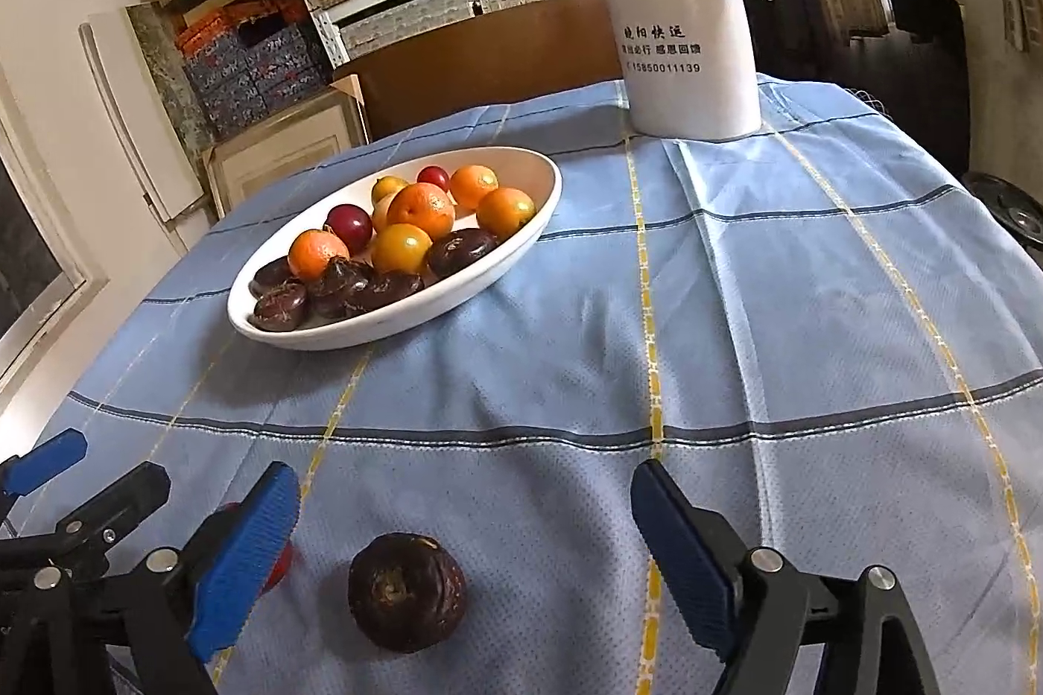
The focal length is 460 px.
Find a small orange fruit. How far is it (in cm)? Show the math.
Pixel: (420, 205)
Opposite edges: (392, 198), (454, 220)
Apparent span = sqrt((454 - 392)**2 + (220 - 198)**2) = 66 px
Real span ~ 4.5 cm
Distance = focal length * real span / apparent span = 460 * 4.5 / 66 = 31.4 cm
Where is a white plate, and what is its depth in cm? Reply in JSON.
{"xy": [528, 171], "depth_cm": 33.4}
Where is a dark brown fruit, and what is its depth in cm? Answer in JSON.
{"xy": [408, 595], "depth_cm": 12.9}
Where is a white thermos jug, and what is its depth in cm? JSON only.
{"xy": [677, 10], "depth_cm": 28.6}
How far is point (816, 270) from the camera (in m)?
0.197
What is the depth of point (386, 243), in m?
0.276
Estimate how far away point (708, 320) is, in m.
0.200
